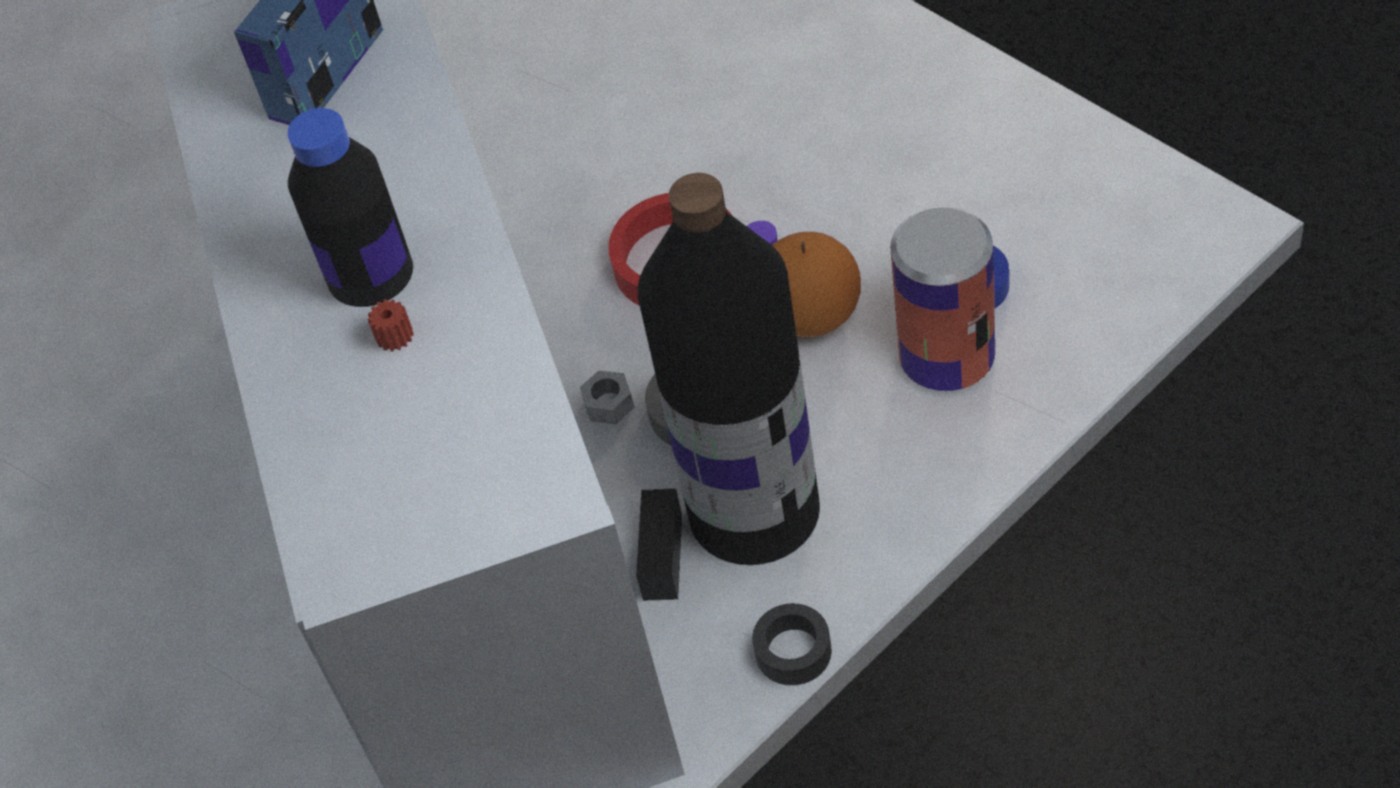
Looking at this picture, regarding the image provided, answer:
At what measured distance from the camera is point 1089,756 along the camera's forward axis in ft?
6.988

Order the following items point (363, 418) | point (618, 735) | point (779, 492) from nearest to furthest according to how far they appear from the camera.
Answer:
point (363, 418) → point (618, 735) → point (779, 492)

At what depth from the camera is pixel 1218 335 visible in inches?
95.42

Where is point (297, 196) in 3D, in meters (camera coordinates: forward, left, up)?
(1.135, 0.214, 0.105)

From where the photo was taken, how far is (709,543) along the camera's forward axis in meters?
1.388

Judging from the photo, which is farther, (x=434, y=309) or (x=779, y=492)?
(x=779, y=492)

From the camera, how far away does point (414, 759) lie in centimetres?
119.3

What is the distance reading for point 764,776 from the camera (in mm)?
2161

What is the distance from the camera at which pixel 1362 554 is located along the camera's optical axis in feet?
7.316

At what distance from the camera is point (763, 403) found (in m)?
1.260

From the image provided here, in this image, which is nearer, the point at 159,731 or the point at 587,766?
the point at 587,766

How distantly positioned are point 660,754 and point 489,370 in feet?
0.896

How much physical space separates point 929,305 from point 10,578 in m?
0.650

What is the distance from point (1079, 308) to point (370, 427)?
56.2cm

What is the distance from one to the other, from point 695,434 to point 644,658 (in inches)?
6.19

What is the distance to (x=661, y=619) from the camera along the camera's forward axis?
1.373 meters

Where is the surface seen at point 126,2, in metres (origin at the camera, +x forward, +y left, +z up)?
(1.806, 0.485, 0.331)
